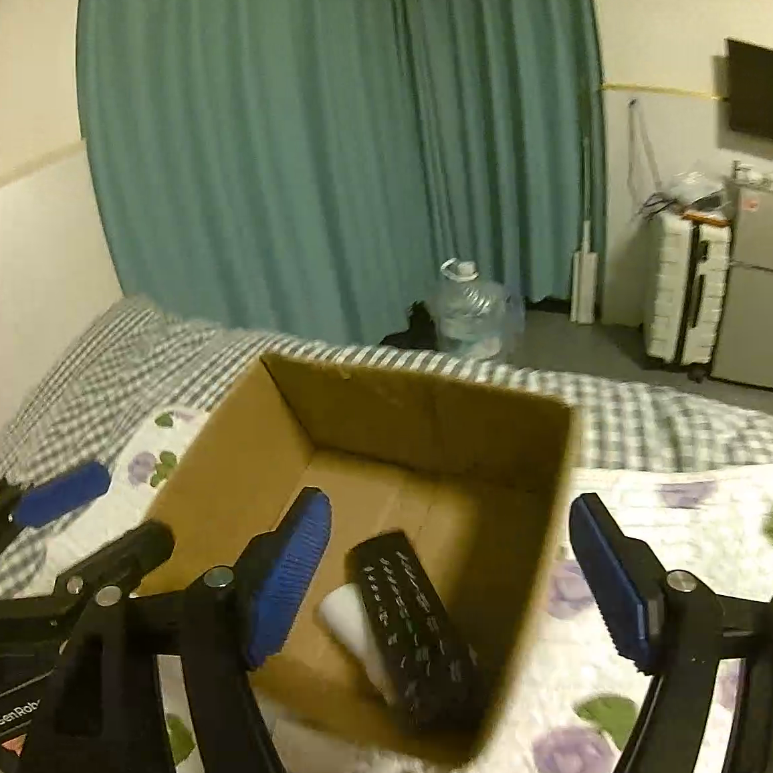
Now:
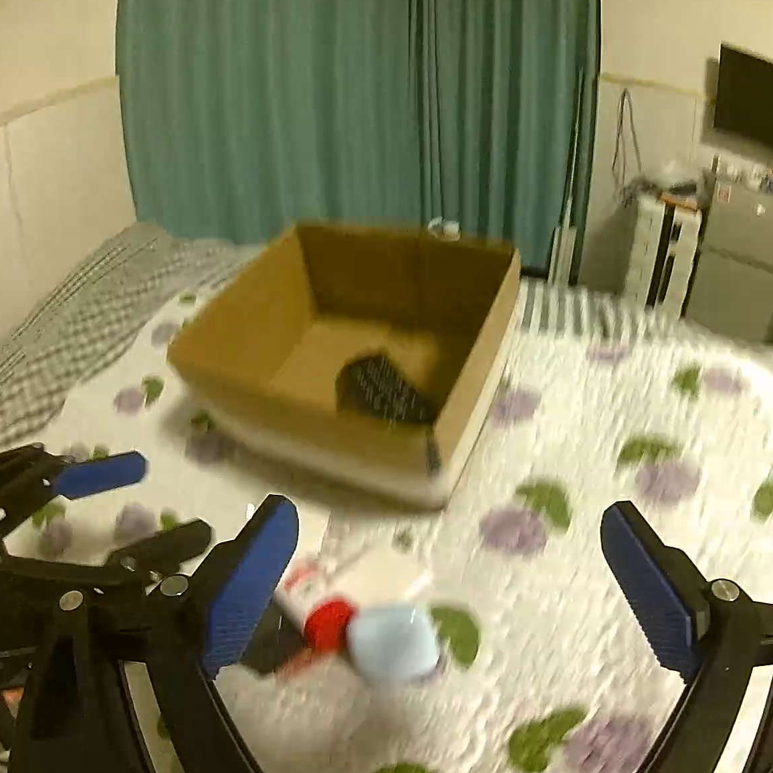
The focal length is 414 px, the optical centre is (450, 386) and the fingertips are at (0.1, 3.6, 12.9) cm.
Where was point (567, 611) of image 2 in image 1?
out of view
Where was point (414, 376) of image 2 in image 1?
[442, 568]
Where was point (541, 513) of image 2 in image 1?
[608, 731]
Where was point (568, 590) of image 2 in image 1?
out of view
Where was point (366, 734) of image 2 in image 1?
out of view
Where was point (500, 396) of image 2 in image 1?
[554, 573]
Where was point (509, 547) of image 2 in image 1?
out of view
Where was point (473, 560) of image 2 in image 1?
out of view
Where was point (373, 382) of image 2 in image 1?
[389, 587]
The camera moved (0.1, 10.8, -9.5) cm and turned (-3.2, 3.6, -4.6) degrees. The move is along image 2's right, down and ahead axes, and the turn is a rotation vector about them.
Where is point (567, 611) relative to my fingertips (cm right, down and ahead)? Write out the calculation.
In image 1: out of view, so can't triangulate
Depth by eye ~ 21.9 cm
Right of the camera ~ 7.1 cm
Down from the camera ~ 13.7 cm
From the fingertips = (right, down, depth) - fingertips = (7.1, 13.7, 21.9) - (0.1, 3.6, 12.9) = (7.0, 10.1, 9.0) cm
Is that point where the fingertips would close? no
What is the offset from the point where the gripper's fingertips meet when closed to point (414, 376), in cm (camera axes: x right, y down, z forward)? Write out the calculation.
In image 1: (442, 568)
Lens distortion: small
Without the rotation = (442, 568) rotated by (3.2, -3.6, 4.6) degrees = (403, 540)
Disparity in y = 540 - 376 = 164 px
Pixels from centre = 540 - 386 = 154 px
Depth = (focal length * move down - pixels from centre * move ahead) / disparity = (414 * 10.8 - 154 * (-9.5)) / 164 = (4471.2 - (-1463)) / 164 = 5934.2 / 164 = 36.2 cm
Right of the camera = (x - centre x) * depth / focal length = (414 - 450) * 36.2 / 414 = -3.1 cm
Down from the camera = (y - centre y) * depth / focal length = (376 - 386) * 36.2 / 414 = -0.9 cm
From the fingertips = (right, down, depth) - fingertips = (-3.1, -0.9, 36.2) - (0.1, 3.6, 12.9) = (-3.2, -4.5, 23.3) cm
Is that point where the fingertips would close? no
